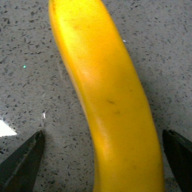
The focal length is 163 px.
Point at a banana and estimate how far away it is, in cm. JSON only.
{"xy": [96, 61], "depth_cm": 8.0}
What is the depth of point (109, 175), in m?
0.078
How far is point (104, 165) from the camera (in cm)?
7.9
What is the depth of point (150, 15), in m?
0.128
